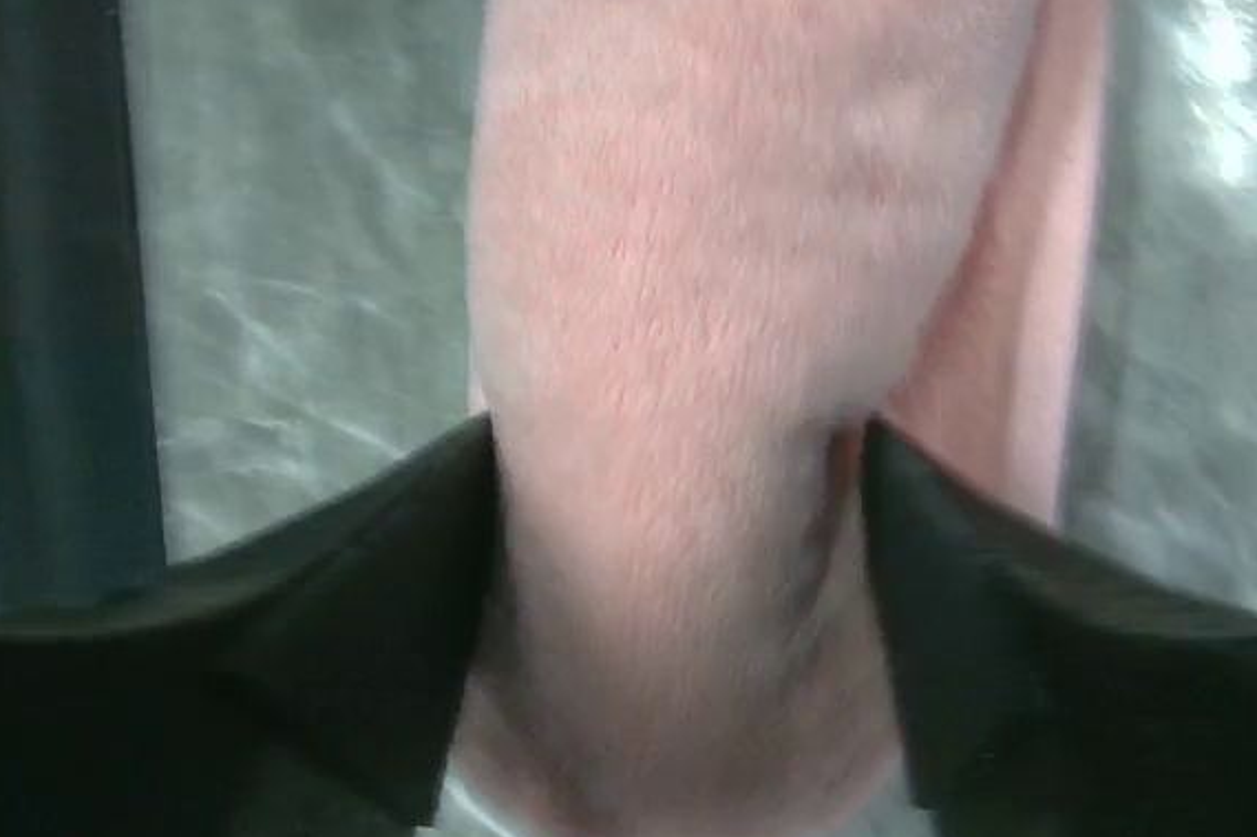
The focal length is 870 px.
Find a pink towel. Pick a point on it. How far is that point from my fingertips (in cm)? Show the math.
Where the fingertips would meet: pixel (680, 439), depth ≈ 14.9 cm
Pink towel: pixel (789, 126), depth ≈ 11.0 cm
Forward = object depth - fingertip depth = 11.0 - 14.9 = -3.9 cm
Right of the fingertips ≈ 1.5 cm
Down from the fingertips ≈ -4.4 cm
Total distance = √(forward² + right² + down²) = √((-3.9)² + 1.5² + (-4.4)²) = 6.1 cm
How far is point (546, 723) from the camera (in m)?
0.12
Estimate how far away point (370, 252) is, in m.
0.24
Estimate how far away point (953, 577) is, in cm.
9.2
